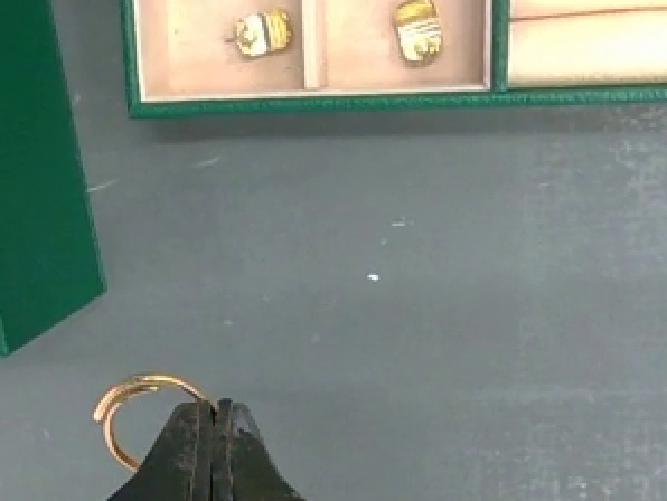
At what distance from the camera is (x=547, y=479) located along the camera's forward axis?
24.4 cm

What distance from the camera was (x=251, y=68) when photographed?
22.6 cm

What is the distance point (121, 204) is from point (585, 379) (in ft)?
0.44

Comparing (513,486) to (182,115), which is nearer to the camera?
(182,115)

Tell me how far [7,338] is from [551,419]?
143mm

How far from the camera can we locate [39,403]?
26.7cm

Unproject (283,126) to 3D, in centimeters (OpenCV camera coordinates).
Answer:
(-1.4, -3.2, 23.4)

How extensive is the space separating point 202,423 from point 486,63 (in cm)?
11.1

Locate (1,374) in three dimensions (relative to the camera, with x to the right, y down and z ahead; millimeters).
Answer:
(-106, 40, 267)

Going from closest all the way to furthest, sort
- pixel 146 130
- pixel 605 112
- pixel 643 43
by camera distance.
pixel 643 43, pixel 605 112, pixel 146 130

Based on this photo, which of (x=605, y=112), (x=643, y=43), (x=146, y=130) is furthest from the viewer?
(x=146, y=130)

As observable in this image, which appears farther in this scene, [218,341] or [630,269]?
[218,341]

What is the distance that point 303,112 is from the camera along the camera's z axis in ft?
0.76

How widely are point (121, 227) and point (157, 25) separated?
5.9 centimetres

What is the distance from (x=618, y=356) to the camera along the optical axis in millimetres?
233

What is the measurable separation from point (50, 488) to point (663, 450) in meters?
0.18

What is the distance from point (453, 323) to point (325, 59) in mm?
77

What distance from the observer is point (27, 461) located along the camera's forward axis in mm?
273

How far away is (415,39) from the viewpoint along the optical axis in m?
0.22

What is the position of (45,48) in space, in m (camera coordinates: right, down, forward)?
(-0.078, -0.055, 0.232)

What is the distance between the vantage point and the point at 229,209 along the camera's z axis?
241 mm

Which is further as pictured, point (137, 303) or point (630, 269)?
point (137, 303)

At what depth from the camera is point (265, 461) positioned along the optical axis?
0.11m
